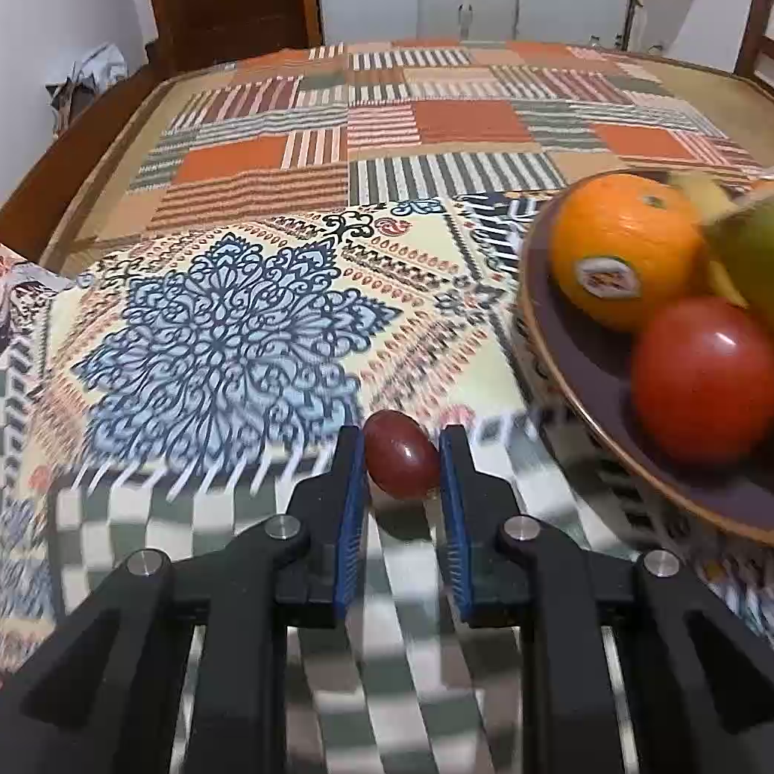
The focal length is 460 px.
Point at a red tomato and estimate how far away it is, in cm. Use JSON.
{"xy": [707, 377], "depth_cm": 9.8}
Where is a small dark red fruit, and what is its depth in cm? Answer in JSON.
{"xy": [401, 464], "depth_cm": 11.7}
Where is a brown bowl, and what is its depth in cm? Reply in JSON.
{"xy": [603, 383], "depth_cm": 13.9}
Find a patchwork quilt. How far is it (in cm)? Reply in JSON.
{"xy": [427, 142], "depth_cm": 65.2}
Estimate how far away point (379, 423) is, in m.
0.125
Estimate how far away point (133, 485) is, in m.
0.127
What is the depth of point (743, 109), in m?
0.890
